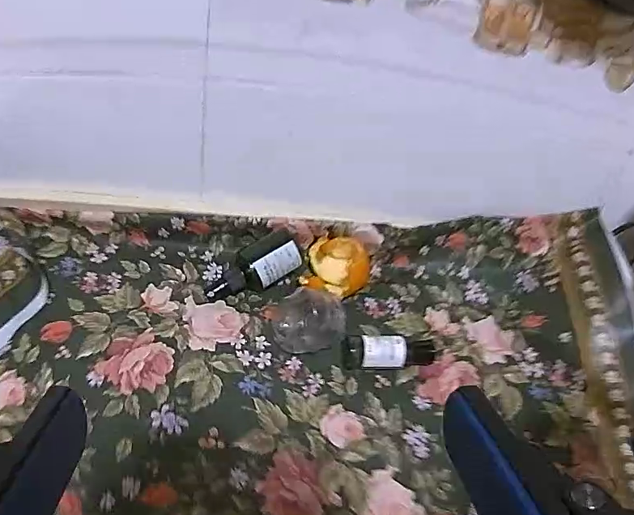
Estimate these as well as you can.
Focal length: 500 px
Measured from the camera, the surface at (327,294) is 40.9 cm away.
The photo places the orange peel near (348,275) at a depth of 45.1 cm.
The scene depth at the floral cloth near (385,425) is 37.6 cm.
